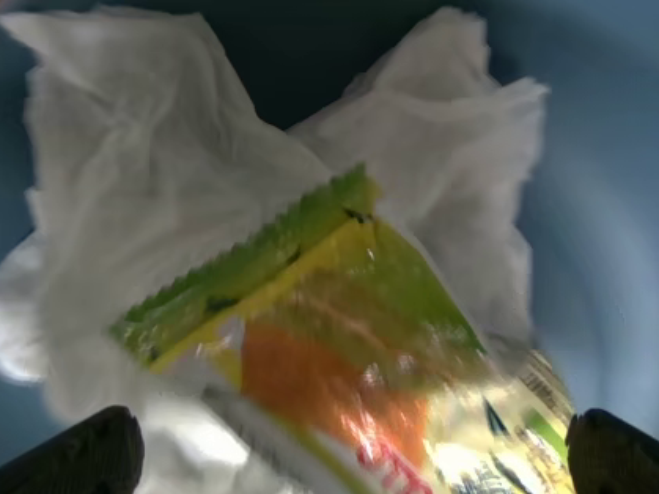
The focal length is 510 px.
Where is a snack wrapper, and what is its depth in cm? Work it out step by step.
Pixel: (313, 332)
Opposite edges: (295, 482), (466, 321)
Size in the image = sqrt((466 - 295)**2 + (482 - 321)**2) = 235 px
Real size ~ 4.5 cm
Depth = focal length * real size / size in the image = 510 * 4.5 / 235 = 9.8 cm
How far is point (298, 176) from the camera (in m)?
0.095
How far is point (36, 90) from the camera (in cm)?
8.4
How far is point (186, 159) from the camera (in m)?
0.093
